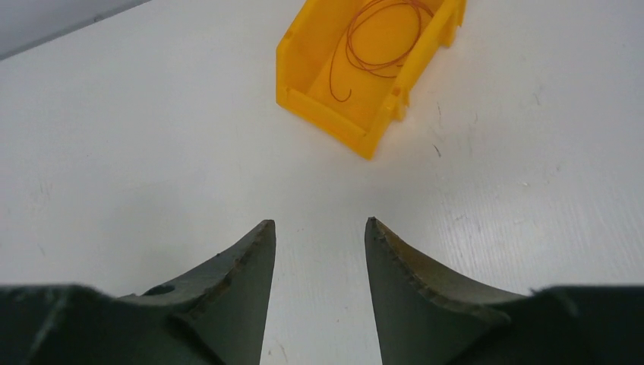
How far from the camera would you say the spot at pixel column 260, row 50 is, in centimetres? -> Its depth is about 39.7 centimetres.
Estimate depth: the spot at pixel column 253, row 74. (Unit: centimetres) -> The camera is 39.7 centimetres from the spot at pixel column 253, row 74.
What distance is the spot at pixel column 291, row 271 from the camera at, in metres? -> Roughly 0.357 metres.
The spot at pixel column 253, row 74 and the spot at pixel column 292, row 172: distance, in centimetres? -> I get 13.2 centimetres.
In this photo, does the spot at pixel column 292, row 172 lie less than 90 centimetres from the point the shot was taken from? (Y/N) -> Y.
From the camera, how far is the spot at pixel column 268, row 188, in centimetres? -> 37.5 centimetres or so.
